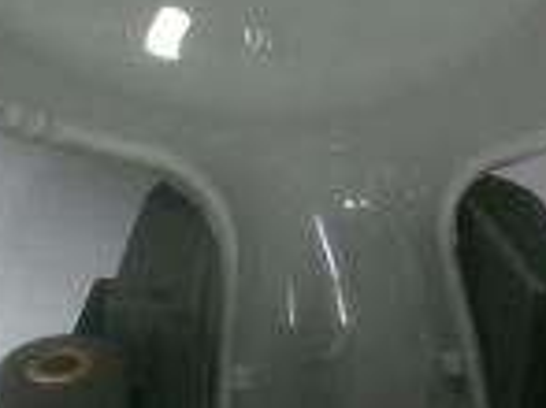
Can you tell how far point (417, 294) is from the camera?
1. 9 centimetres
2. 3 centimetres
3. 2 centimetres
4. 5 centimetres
1

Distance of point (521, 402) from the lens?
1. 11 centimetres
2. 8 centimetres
2

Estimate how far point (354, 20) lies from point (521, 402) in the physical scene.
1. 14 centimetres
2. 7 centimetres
2

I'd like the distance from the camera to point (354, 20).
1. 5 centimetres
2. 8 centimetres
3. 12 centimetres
3

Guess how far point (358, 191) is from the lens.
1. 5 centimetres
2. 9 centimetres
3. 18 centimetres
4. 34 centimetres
2

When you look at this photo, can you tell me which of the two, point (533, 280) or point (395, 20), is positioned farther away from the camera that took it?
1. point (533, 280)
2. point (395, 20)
2

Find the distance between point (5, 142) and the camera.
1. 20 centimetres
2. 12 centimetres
2

